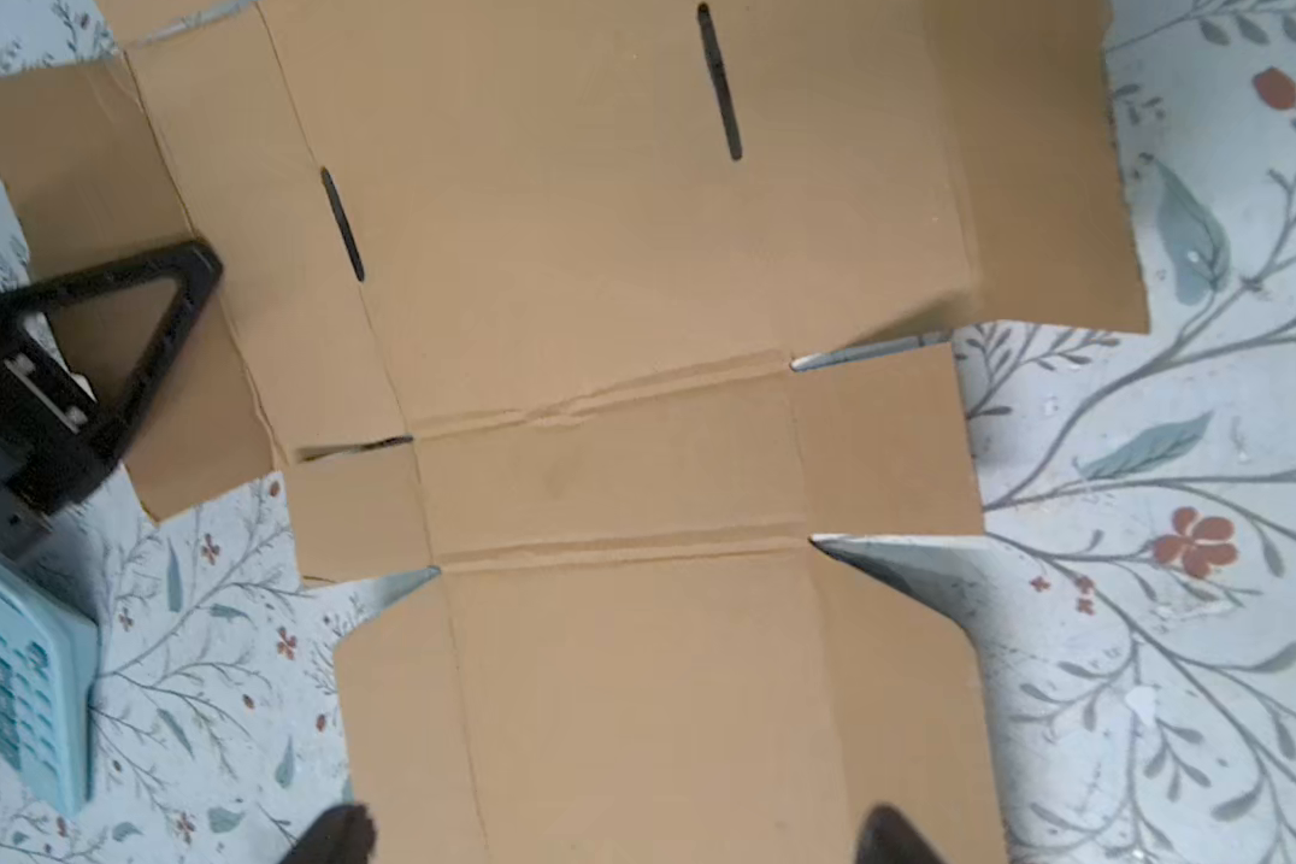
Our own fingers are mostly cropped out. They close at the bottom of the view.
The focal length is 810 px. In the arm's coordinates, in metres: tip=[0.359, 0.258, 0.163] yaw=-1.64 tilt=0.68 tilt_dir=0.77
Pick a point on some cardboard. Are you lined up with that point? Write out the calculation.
Cardboard: at (632, 107)
Where the gripper would land if lowered straight down: (900, 578)
Offset right in the picture ~ -0.074 m
Offset up in the picture ~ 0.125 m
Picture right, in the arm's axes = (cos(yaw), sin(yaw)) = (cos(-1.64), sin(-1.64)) = (-0.069, -0.998)
Picture up, in the arm's axes = (-sin(yaw), cos(yaw)) = (0.998, -0.069)
Move = offset right * picture right + offset up * picture up = -0.074 * (-0.069, -0.998) + 0.125 * (0.998, -0.069) = (0.130, 0.065) m
Goal = tip + move = (0.359, 0.258) + (0.130, 0.065) = (0.489, 0.323) m
Length of the move = sqrt(0.130**2 + 0.065**2) = 0.145 m
Lined up (within 0.02 m)? 0.145 >= 0.02, so no
